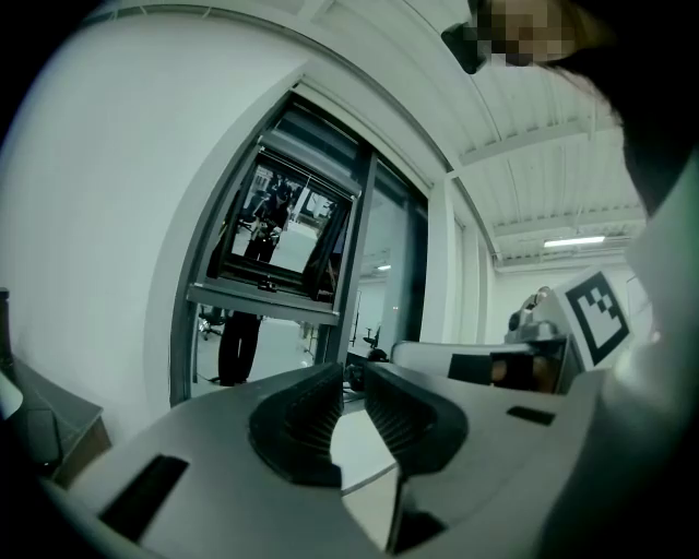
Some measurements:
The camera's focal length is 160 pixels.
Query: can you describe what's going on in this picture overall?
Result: it's a fisheye view past a gripper's jaws inside a white-walled room with a ribbed ceiling. there's a dark-framed window ahead with reflections in it, and a black and white square marker on the right. part of a person with a blurred-out face shows at the top right.
Query: Depth of the surface at (x=380, y=144) from the viewer?
Result: The surface at (x=380, y=144) sits about 1.12 meters away.
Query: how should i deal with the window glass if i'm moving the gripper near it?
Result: go slowly and don't bump it
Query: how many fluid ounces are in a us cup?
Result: 8 fluid ounces
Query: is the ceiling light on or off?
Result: on
